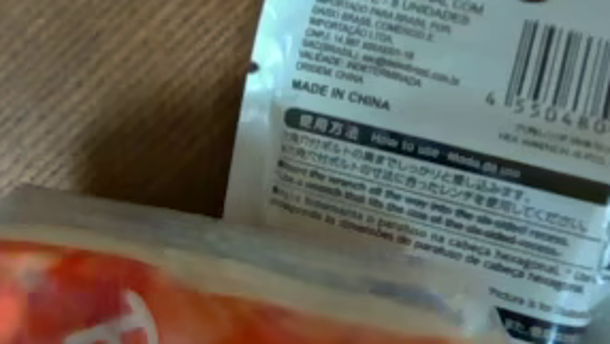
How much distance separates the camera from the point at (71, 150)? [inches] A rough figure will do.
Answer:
5 in
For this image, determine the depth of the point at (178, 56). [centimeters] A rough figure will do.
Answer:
12 cm
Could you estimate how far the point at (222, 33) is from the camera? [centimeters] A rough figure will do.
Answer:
12 cm
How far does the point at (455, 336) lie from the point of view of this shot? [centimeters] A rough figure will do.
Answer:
9 cm
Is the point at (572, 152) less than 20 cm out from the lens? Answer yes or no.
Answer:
yes
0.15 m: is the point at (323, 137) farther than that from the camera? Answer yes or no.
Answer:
no
